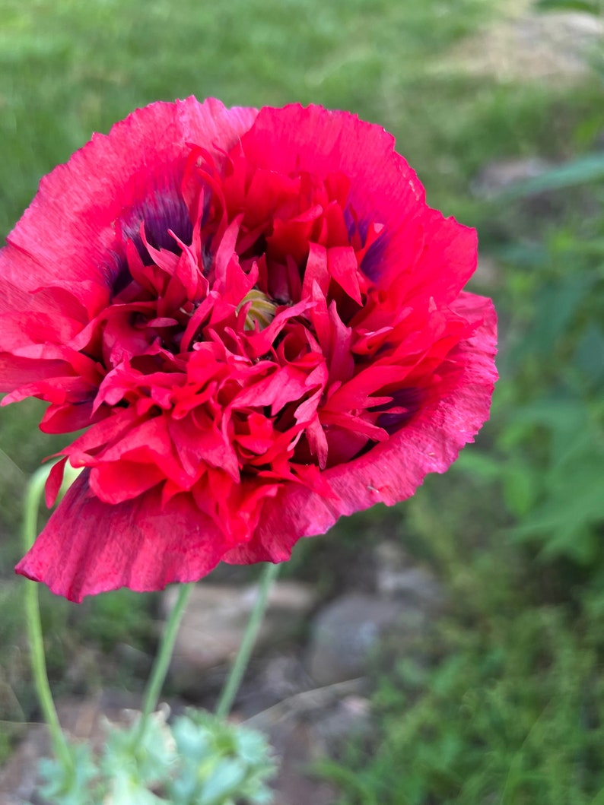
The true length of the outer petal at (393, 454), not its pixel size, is 0.081m.
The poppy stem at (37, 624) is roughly 0.004m across.
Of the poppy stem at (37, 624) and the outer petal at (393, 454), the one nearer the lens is the outer petal.
